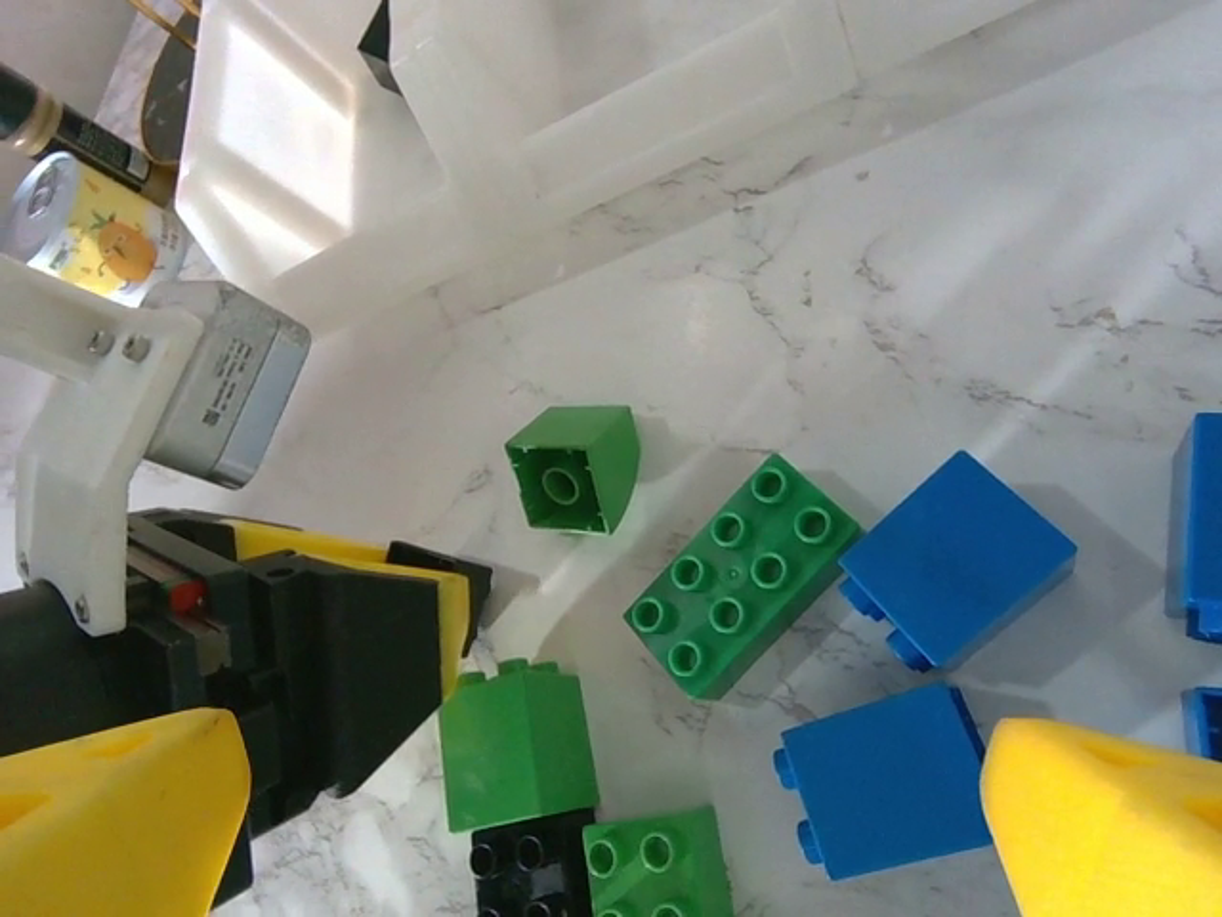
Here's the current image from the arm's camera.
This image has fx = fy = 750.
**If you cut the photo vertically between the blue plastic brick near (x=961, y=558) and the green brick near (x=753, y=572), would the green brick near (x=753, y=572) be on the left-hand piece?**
yes

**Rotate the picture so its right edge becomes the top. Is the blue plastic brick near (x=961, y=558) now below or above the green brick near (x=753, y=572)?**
above

